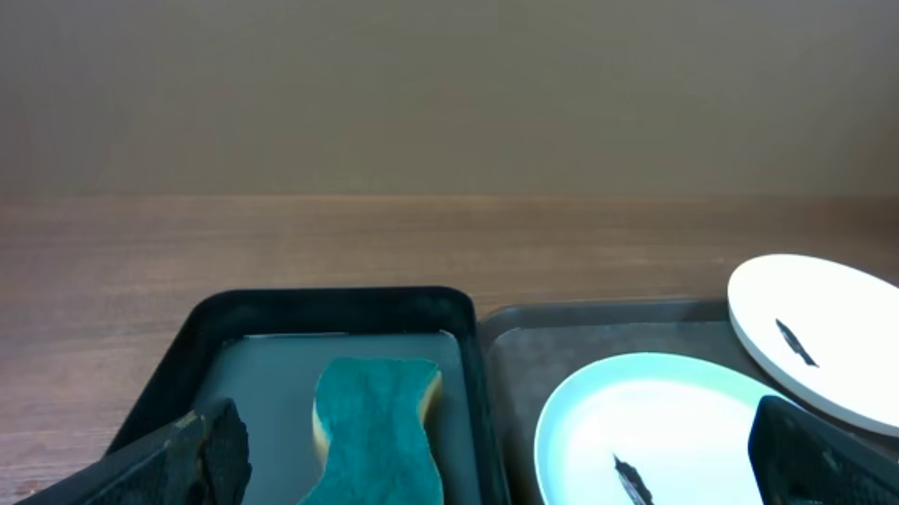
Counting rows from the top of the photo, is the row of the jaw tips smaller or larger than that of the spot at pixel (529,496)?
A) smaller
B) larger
A) smaller

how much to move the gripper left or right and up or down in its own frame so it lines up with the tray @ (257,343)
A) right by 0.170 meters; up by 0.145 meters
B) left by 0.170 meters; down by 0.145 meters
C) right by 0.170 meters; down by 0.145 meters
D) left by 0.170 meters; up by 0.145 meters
B) left by 0.170 meters; down by 0.145 meters

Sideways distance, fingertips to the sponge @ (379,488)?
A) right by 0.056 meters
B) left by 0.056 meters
B) left by 0.056 meters

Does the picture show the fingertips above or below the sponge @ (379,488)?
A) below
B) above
B) above

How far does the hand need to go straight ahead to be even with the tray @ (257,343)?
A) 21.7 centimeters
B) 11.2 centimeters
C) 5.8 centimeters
A) 21.7 centimeters

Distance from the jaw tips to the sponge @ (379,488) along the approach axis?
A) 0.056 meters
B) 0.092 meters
B) 0.092 meters

